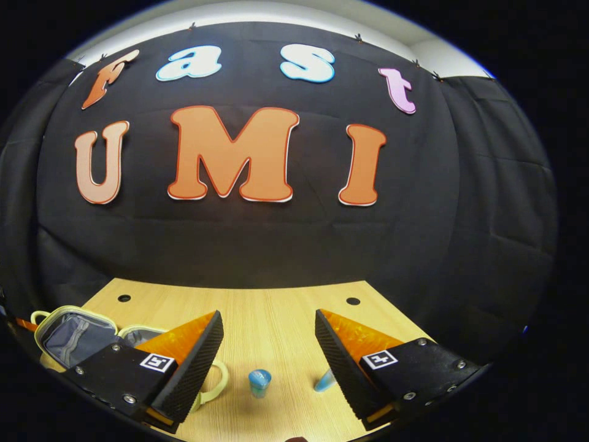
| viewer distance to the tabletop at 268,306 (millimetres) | 592 |
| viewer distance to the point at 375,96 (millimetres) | 537 |
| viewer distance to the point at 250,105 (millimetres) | 455 |
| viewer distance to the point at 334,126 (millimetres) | 536 |
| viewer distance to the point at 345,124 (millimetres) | 545 |
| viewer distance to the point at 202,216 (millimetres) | 536 |
